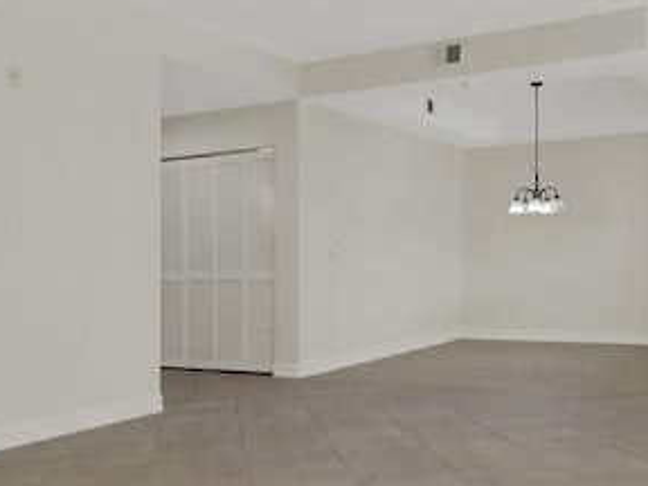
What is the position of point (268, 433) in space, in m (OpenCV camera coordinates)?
(-0.32, 1.19, 4.34)

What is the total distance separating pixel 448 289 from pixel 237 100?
3836mm

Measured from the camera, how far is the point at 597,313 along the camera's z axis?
833 cm

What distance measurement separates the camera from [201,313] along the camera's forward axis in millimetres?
7395

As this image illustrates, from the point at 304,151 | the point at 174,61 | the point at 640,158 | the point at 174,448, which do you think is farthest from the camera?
the point at 640,158

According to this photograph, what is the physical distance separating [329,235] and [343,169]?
0.72 metres

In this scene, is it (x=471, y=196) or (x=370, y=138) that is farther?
(x=471, y=196)

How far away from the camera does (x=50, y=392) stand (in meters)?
4.59

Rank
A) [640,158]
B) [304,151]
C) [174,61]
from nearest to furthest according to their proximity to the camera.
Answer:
[174,61] → [304,151] → [640,158]

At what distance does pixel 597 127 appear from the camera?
26.4 feet

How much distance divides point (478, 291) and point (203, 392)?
4551 mm

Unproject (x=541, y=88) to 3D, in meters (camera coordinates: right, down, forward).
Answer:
(2.22, -1.58, 6.79)

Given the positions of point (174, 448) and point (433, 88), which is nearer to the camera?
point (174, 448)

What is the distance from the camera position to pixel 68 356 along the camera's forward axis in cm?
470

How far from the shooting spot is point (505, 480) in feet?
9.98

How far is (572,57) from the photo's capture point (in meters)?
5.01

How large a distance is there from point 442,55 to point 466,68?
10.3 inches

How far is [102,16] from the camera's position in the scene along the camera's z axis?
16.6 feet

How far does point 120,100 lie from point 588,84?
167 inches

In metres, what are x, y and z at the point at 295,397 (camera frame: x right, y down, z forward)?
(-0.20, 1.24, 5.53)

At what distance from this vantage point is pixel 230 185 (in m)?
7.17

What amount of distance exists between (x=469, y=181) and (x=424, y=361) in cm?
319

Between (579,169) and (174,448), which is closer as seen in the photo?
(174,448)
